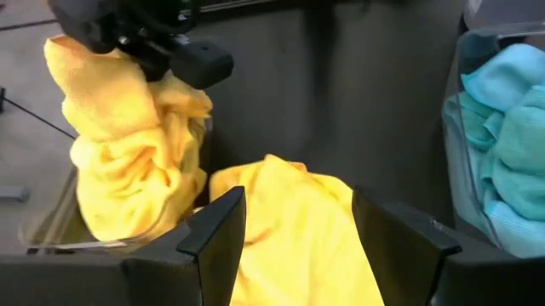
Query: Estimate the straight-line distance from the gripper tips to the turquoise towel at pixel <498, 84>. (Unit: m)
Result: 0.30 m
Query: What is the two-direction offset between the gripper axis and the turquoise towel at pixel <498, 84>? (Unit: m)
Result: right by 0.22 m, up by 0.03 m
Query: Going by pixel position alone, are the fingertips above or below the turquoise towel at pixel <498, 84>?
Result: below
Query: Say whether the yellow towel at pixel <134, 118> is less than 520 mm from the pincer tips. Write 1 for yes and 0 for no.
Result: 1
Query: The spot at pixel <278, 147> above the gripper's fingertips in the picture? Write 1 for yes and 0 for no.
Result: 1
